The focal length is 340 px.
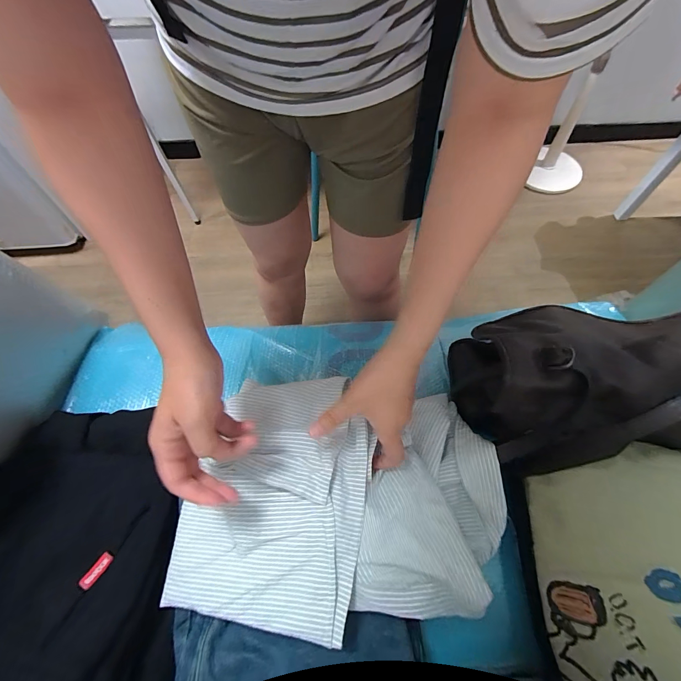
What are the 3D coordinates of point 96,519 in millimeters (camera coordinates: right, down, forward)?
(-287, 210, 398)

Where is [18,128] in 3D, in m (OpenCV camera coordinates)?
(-0.975, -0.641, 1.026)

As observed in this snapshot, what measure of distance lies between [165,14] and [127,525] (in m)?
0.554

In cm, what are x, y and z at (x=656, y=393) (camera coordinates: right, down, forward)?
(29.6, 5.0, 31.7)

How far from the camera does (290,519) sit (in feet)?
1.138

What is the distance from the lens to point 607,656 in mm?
337

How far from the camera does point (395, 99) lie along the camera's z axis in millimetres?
402

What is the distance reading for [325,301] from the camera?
113.1 centimetres

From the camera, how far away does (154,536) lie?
0.386m

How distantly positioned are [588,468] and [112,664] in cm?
53.8

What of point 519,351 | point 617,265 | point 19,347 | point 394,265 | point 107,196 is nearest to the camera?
point 107,196

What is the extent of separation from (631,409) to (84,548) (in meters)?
0.600

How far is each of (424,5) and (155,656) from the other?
732 mm

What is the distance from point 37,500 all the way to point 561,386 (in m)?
0.600

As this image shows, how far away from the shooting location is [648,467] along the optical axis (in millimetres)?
388

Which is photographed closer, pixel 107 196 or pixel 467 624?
pixel 107 196

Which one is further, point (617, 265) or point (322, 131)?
point (617, 265)

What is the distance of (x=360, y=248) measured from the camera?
56.7 cm

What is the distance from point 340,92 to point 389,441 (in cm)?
40.1

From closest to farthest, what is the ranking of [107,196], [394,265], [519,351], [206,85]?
[107,196] → [519,351] → [206,85] → [394,265]

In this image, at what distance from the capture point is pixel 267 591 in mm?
338

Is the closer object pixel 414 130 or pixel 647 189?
pixel 414 130

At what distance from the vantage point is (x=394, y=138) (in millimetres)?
422
